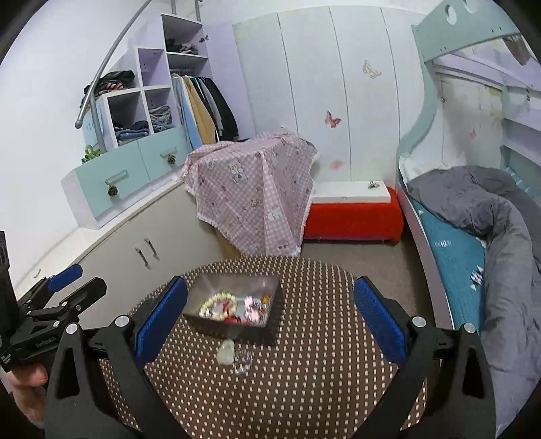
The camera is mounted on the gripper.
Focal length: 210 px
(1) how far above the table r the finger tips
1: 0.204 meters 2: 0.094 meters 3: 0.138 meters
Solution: 1
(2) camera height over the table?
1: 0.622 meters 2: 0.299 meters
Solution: 2
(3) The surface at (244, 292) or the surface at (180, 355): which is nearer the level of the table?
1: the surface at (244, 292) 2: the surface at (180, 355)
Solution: 2
